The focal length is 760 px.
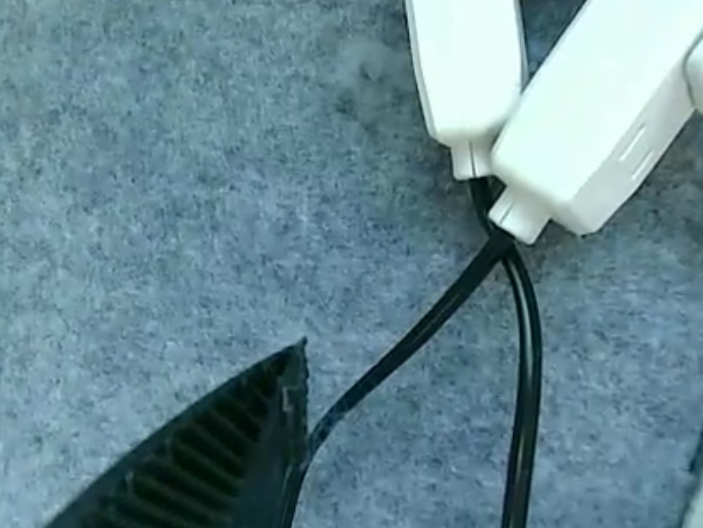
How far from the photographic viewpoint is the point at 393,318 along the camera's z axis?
0.602ft

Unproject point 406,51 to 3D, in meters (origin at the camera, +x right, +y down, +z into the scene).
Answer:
(0.013, -0.050, 0.180)

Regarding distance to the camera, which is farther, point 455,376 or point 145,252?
point 145,252

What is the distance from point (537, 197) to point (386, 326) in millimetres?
57

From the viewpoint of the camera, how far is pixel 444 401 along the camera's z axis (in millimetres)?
180

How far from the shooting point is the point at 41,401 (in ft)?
0.736

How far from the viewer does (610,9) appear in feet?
0.446

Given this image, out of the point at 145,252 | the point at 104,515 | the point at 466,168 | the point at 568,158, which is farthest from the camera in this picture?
the point at 145,252

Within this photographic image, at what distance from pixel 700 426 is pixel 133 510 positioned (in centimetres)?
11.9

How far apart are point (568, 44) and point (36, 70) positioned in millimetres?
154

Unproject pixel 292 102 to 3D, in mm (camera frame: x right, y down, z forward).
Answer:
(-15, -40, 191)

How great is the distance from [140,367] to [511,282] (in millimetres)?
106

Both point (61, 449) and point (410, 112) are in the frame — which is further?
point (61, 449)

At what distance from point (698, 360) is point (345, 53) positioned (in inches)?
4.13

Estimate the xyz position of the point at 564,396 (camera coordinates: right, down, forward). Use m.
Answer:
(0.047, 0.029, 0.169)

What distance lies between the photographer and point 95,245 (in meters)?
0.215

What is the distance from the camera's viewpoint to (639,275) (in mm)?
162

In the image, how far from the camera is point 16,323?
0.227 m

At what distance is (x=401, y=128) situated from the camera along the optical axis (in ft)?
0.594

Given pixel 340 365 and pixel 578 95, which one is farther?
pixel 340 365

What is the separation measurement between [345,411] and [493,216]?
0.064 meters

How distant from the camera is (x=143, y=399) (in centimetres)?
21.1

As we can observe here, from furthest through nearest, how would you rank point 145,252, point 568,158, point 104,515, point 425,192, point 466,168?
point 145,252, point 425,192, point 466,168, point 568,158, point 104,515
